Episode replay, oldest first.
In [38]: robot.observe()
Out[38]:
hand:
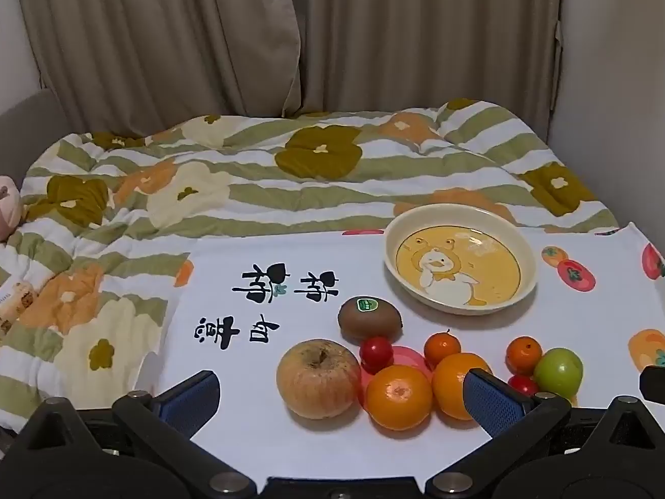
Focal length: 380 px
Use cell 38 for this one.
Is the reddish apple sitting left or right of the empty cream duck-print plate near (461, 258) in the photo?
Left
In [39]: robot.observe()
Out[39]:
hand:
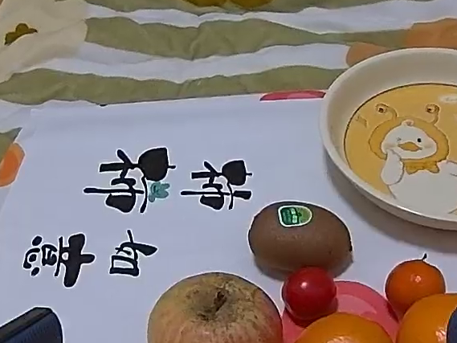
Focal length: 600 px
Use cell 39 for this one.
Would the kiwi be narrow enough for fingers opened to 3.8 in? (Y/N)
Y
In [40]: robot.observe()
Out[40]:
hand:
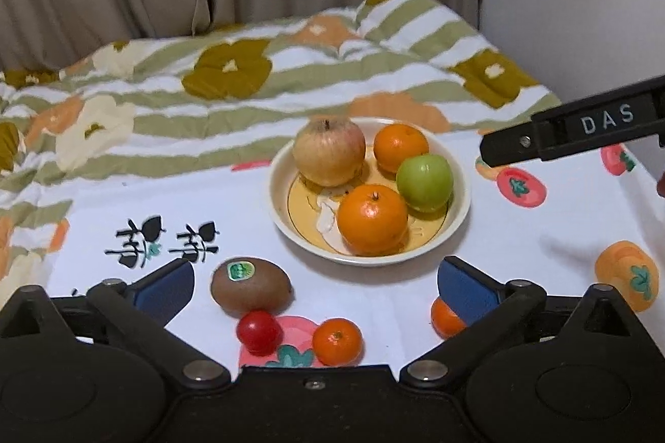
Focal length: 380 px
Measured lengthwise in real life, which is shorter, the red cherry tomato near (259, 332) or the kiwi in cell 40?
The red cherry tomato
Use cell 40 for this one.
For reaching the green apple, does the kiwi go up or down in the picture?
Up
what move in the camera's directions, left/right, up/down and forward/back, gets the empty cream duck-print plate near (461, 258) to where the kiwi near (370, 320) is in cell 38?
Left by 5.0 in, down by 2.7 in and back by 3.9 in
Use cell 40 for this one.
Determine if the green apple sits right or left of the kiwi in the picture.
Right
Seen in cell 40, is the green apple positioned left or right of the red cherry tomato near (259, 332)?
Right
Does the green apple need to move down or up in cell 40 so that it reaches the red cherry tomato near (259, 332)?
Down
